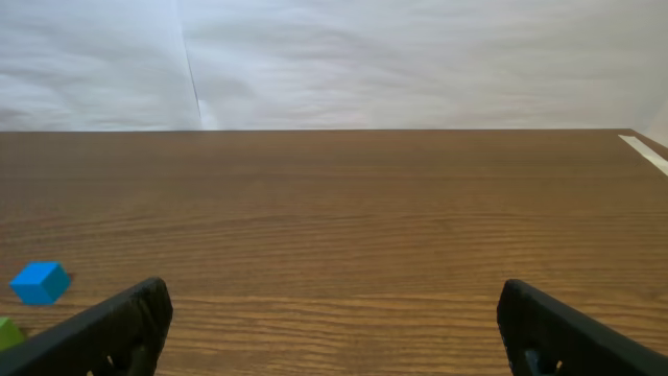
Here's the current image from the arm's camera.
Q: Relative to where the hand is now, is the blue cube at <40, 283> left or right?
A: left
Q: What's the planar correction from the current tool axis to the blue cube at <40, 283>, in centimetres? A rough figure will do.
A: left by 26 centimeters / down by 14 centimeters
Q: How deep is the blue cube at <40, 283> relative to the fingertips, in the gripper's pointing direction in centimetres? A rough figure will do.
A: around 14 centimeters
